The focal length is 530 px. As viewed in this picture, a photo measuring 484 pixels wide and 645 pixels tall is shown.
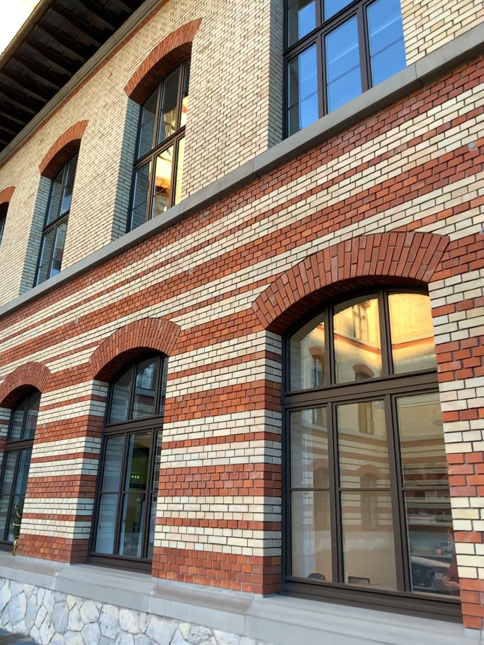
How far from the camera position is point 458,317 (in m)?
3.81

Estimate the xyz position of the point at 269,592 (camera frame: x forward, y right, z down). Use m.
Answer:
(4.43, 0.24, 2.29)

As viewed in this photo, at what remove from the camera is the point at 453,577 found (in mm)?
3461

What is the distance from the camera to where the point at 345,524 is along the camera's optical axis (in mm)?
4438

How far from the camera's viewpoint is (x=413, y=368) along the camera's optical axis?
4.28m

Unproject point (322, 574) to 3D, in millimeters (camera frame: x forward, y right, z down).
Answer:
(4355, 665, 2110)

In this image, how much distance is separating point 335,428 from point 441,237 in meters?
1.86

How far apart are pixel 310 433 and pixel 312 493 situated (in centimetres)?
52

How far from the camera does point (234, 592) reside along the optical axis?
179 inches

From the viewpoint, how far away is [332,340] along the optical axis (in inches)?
194

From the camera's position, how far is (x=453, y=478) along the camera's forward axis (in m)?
3.56

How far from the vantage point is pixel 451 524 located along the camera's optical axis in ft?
11.5

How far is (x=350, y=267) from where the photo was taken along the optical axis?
472cm

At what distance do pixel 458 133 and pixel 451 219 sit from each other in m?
0.74

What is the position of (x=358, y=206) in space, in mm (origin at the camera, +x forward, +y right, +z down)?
(4816, 1054, -983)
